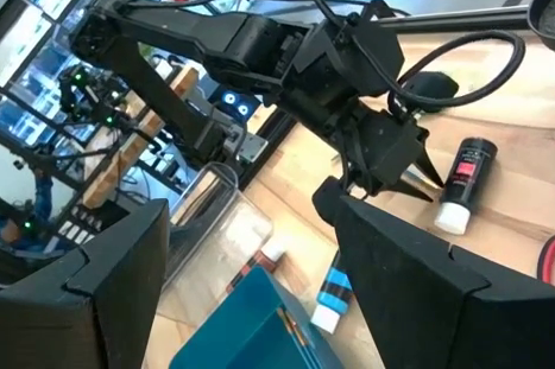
Question: If the robot was trying to centre the black paint bottle at pixel 470,171, did its aim overshoot to the right?
Answer: no

Question: Moving a pointer leftward across the image, is the blue bottle at pixel 335,293 reached after the black paint bottle at pixel 470,171?
Answer: yes

